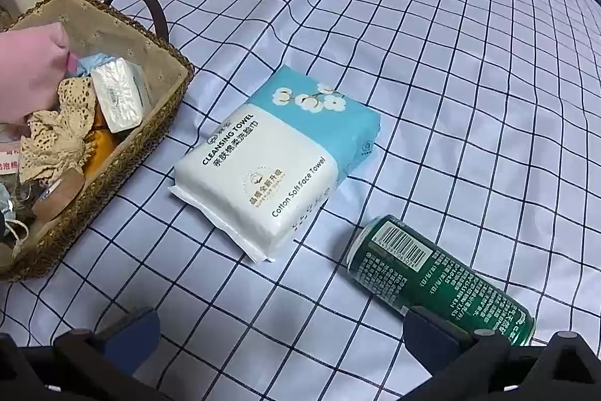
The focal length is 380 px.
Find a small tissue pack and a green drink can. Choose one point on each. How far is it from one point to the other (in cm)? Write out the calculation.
Small tissue pack: at (270, 165), depth: about 26.5 cm
Green drink can: at (397, 264), depth: about 23.8 cm
Offset in the image plane: about 10.7 cm
Depth offset = 26.5 - 23.8 = 2.7 cm
Total distance = sqrt(offset in the image plane^2 + depth offset^2) = sqrt(10.7^2 + 2.7^2) = 11.0 cm
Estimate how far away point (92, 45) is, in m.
0.294
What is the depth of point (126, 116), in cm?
24.0
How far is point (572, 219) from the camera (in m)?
0.267
